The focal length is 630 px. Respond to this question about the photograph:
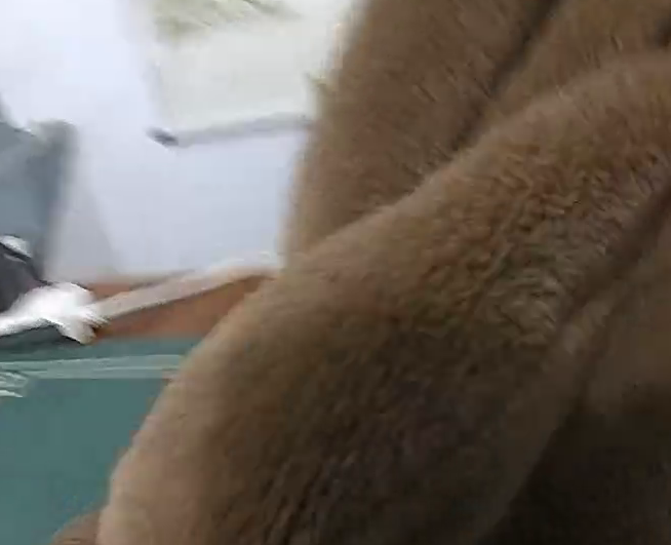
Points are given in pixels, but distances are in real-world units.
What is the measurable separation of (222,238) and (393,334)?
1.571 m

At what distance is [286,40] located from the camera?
1.280 metres

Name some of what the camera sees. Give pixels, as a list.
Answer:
- brown fleece garment (551,374)

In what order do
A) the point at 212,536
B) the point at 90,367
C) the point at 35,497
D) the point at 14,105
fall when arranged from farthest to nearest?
the point at 14,105
the point at 90,367
the point at 35,497
the point at 212,536

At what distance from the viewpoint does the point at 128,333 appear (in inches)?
21.67

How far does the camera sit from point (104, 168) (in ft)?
5.184

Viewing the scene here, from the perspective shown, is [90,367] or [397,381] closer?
[397,381]

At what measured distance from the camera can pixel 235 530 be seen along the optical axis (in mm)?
58

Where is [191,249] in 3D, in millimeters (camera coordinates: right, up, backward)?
(-376, 68, -1650)

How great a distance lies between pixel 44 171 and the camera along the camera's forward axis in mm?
1445

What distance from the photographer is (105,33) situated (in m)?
1.350

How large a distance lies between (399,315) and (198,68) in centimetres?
140.9

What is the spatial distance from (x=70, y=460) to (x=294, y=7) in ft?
3.555

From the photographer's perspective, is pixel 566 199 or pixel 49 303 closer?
pixel 566 199

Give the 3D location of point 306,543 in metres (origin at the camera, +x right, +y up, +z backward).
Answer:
(-0.003, -0.027, -0.058)

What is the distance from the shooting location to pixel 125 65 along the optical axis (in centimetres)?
139.1

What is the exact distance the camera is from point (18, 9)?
4.484ft
